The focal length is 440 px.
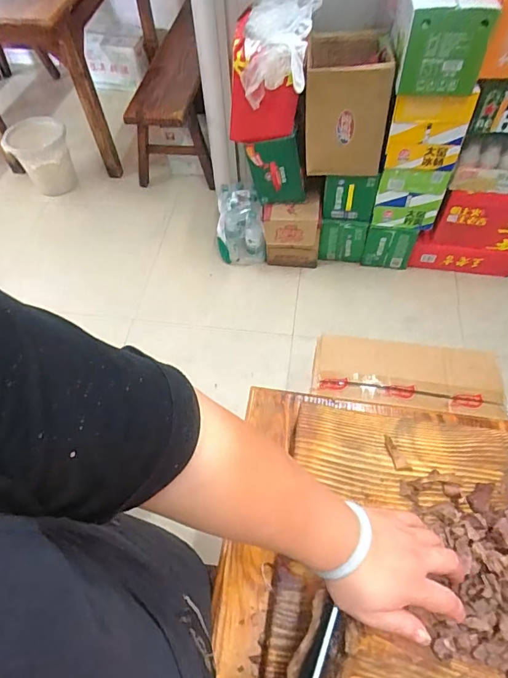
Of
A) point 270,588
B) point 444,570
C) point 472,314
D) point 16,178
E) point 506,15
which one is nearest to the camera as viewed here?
point 444,570

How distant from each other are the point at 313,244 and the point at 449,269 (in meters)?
0.542

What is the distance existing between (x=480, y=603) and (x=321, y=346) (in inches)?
21.85

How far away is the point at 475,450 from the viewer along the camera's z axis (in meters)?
0.579

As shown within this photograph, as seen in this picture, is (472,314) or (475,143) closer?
(475,143)

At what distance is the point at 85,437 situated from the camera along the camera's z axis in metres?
0.225

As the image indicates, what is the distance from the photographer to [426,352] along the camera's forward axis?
979 mm

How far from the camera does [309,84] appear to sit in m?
1.202

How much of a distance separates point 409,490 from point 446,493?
1.80 inches

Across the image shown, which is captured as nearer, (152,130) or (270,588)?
(270,588)

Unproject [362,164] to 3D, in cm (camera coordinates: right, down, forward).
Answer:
(34.2, -55.0, 139.3)

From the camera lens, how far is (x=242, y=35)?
121.3 cm

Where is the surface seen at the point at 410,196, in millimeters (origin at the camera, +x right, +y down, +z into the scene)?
(522, -475, 1472)

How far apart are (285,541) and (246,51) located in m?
1.277

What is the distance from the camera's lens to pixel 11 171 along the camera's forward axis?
228.3 centimetres

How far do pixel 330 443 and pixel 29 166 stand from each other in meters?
2.186

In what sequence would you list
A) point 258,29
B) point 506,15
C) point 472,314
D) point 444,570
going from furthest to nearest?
point 472,314, point 258,29, point 506,15, point 444,570

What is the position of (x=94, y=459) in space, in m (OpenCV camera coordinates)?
(-0.084, 0.063, 0.232)

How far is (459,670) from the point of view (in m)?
0.454

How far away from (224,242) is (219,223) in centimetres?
8.3

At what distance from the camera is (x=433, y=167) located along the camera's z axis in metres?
1.365

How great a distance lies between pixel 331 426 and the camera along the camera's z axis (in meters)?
0.601

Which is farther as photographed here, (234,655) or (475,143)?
(475,143)
